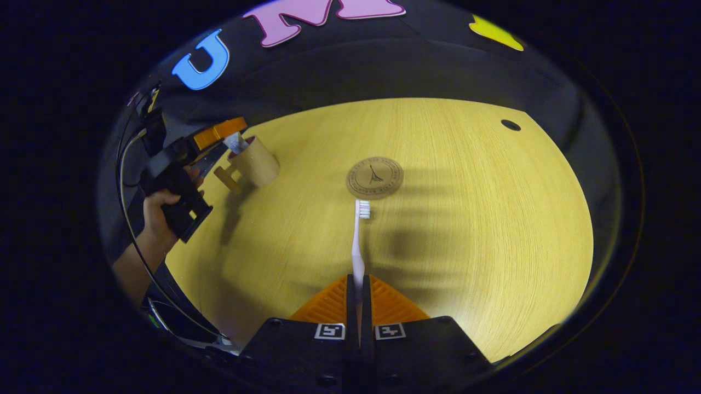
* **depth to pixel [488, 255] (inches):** 7
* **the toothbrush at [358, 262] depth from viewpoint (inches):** 6
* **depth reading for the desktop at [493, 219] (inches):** 8
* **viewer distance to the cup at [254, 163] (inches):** 12
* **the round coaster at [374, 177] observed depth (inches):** 12
